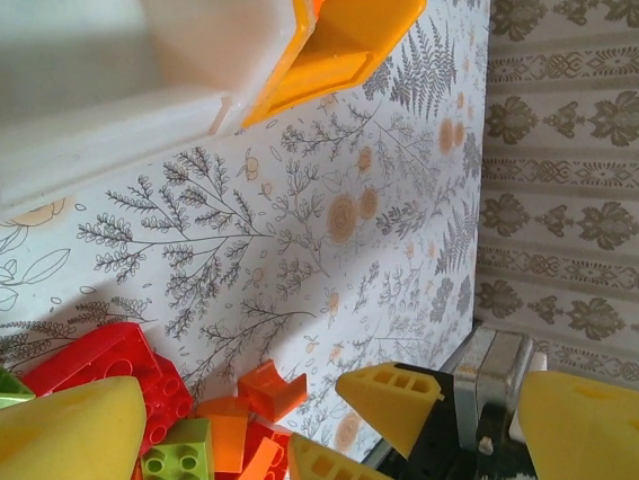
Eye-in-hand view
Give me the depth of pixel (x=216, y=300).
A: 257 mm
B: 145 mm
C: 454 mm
A
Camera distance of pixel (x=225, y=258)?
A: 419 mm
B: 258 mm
B
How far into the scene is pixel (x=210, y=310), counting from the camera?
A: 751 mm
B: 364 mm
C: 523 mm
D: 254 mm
D
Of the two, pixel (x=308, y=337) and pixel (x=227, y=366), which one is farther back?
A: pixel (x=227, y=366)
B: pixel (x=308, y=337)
B
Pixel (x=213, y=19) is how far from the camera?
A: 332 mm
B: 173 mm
B
